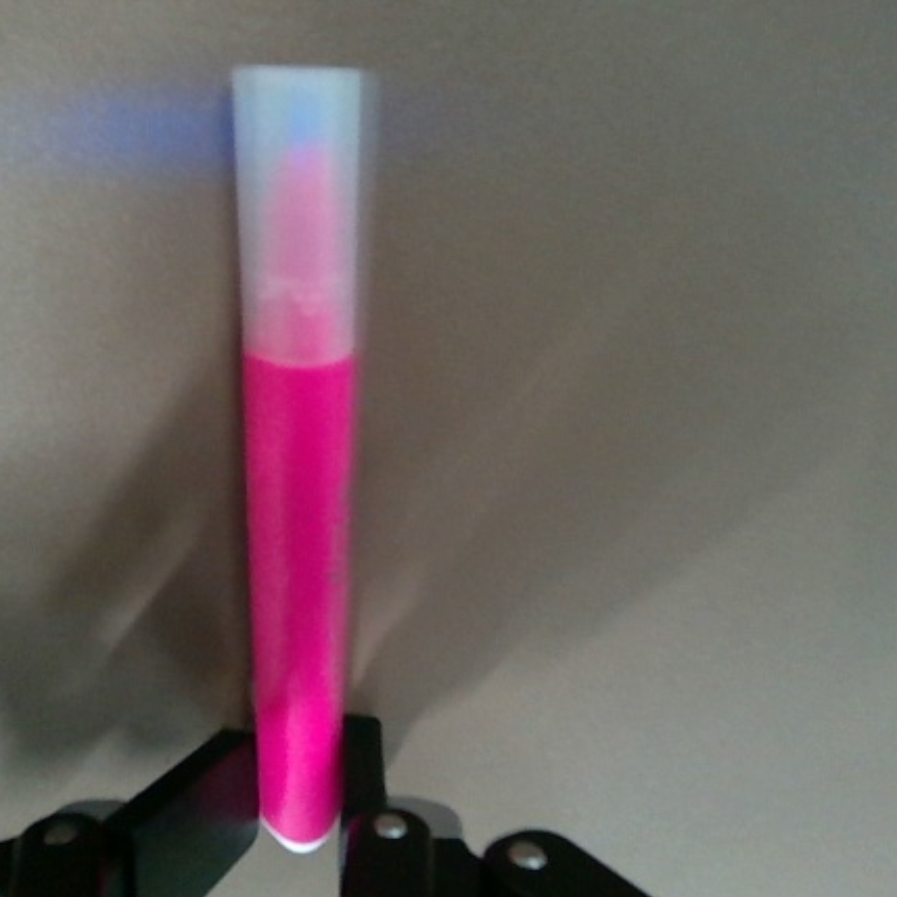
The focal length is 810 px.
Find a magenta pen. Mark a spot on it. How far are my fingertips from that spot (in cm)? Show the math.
Where the fingertips would meet: at (294, 768), depth ≈ 16.4 cm
Magenta pen: at (297, 113), depth ≈ 10.0 cm
Ahead = object depth − fingertip depth = 10.0 − 16.4 = -6.4 cm
Right of the fingertips ≈ 0.5 cm
Down from the fingertips ≈ -10.4 cm
Distance = √(ahead² + right² + down²) = √((-6.4)² + 0.5² + (-10.4)²) = 12.2 cm
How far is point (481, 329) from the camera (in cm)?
12.3
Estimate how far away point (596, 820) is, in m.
0.182
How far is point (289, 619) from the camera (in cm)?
12.9
